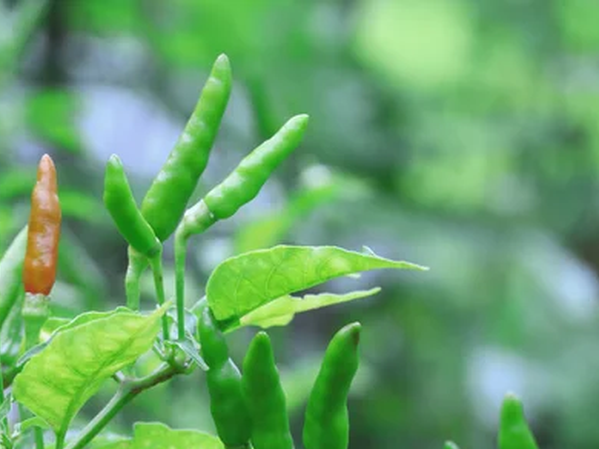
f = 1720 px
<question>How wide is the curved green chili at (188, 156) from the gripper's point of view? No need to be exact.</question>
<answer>9 mm.</answer>
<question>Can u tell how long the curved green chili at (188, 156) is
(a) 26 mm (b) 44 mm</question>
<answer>b</answer>
